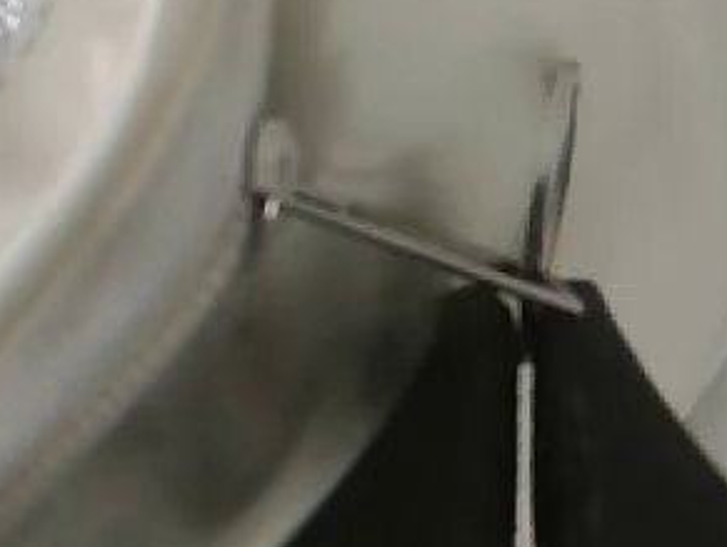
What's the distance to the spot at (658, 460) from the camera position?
Depth: 3.4 in.
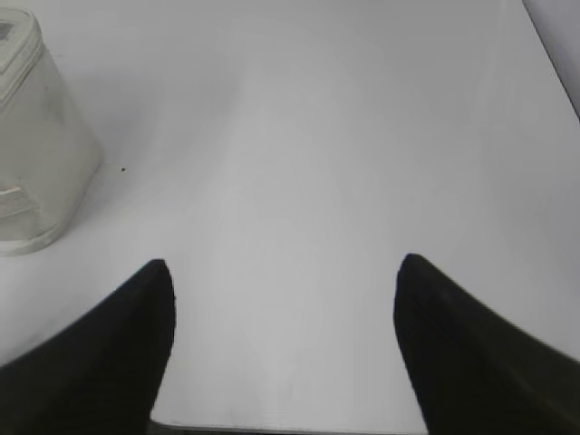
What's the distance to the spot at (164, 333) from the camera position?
Depth: 4.4 in.
